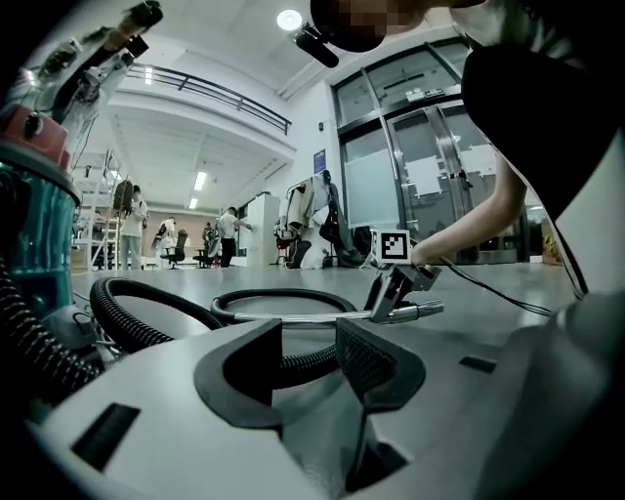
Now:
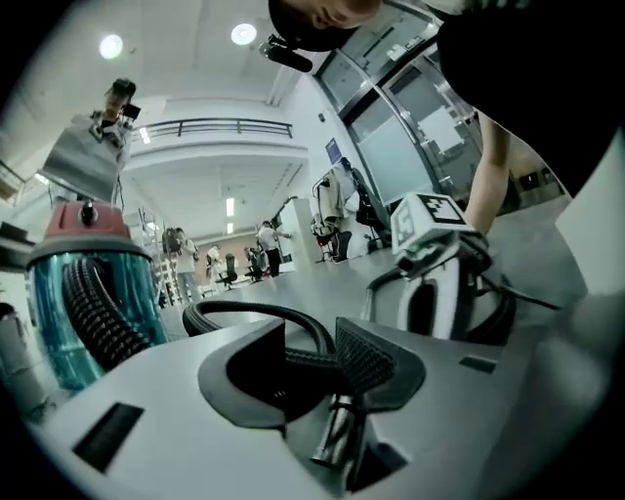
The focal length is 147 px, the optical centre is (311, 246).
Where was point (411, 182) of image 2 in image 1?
[381, 214]
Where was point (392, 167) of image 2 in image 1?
[366, 193]
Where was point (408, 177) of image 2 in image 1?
[379, 209]
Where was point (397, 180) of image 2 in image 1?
[369, 208]
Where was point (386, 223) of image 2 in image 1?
[346, 244]
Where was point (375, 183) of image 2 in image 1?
[348, 204]
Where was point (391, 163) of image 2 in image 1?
[365, 189]
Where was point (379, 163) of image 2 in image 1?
[354, 187]
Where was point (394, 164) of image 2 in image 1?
[368, 190]
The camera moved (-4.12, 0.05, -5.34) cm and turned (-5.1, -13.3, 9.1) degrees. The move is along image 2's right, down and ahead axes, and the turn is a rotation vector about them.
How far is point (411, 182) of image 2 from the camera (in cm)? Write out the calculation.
Match in image 1: (381, 214)
Lens distortion: too large to triangulate
Depth ≈ 183.7 cm
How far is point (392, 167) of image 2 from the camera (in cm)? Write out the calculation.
Match in image 1: (366, 193)
Lens distortion: too large to triangulate
Depth ≈ 200.5 cm
